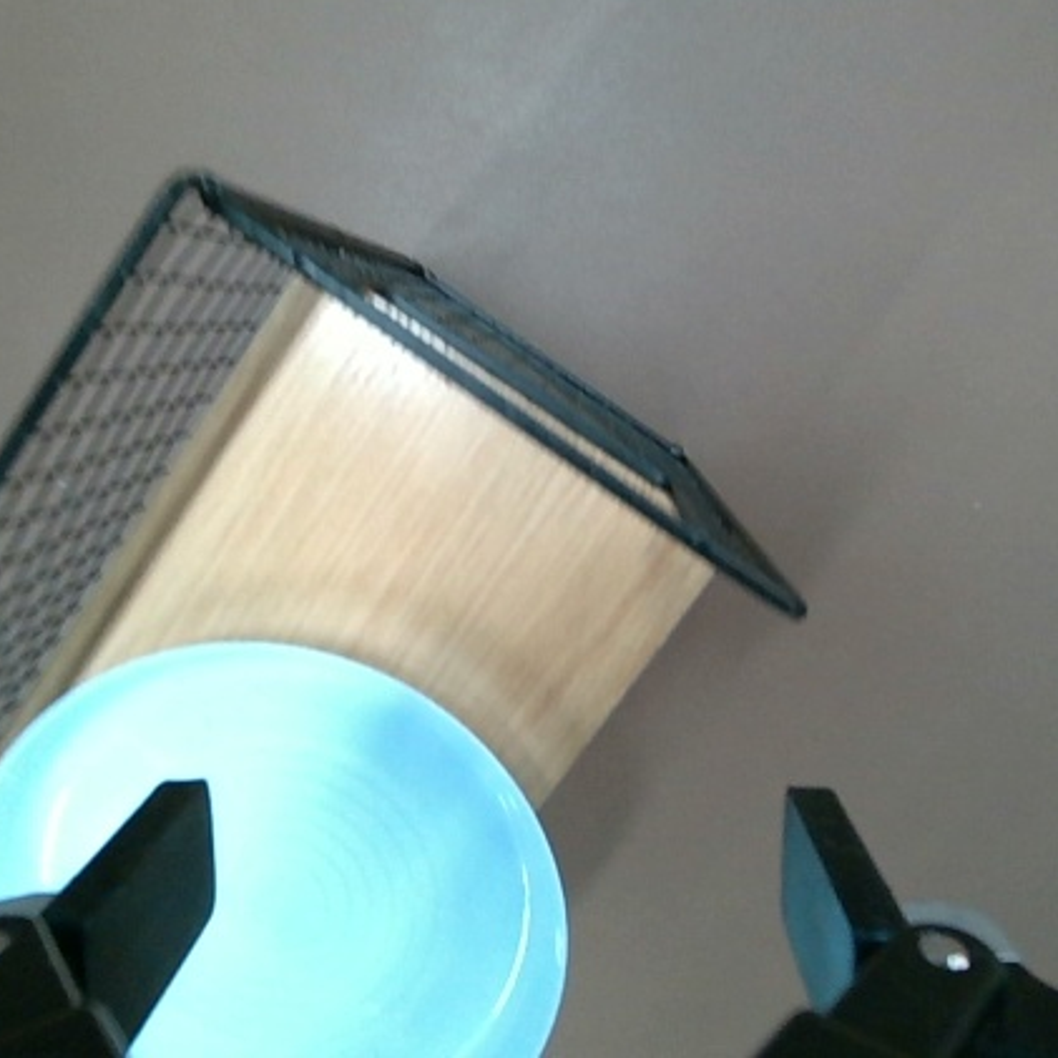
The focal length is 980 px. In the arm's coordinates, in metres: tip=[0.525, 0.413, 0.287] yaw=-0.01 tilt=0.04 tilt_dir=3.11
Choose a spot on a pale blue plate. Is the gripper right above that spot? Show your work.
Pale blue plate: at (390, 913)
Going straight down, the gripper lands at: (552, 602)
Offset right in the image: about -0.053 m
Offset up in the image: about -0.102 m
Image right, in the arm's axes = (cos(yaw), sin(yaw)) = (cos(-0.01), sin(-0.01)) = (1.000, -0.010)
Image up, in the arm's axes = (-sin(yaw), cos(yaw)) = (0.010, 1.000)
Move = offset right * image right + offset up * image up = -0.053 * (1.000, -0.010) + (-0.102) * (0.010, 1.000) = (-0.054, -0.101) m
Target = tip + move = (0.525, 0.413) + (-0.054, -0.101) = (0.471, 0.312) m
Length of the move = sqrt((-0.054)^2 + (-0.101)^2) = 0.115 m
Lined up (within 0.02 m)? 0.115 >= 0.02, so no
